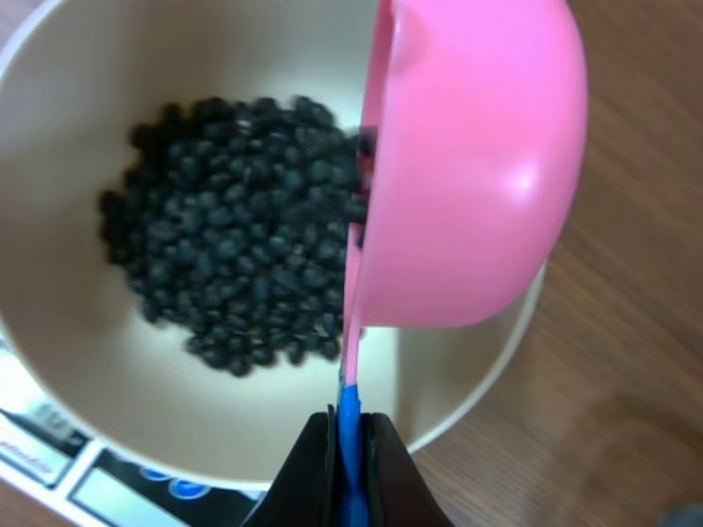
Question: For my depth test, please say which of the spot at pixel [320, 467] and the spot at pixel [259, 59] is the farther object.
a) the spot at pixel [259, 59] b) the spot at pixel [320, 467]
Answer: a) the spot at pixel [259, 59]

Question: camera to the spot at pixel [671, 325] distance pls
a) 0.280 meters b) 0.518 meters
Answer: a) 0.280 meters

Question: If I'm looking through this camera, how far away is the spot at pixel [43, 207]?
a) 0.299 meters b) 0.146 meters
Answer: b) 0.146 meters

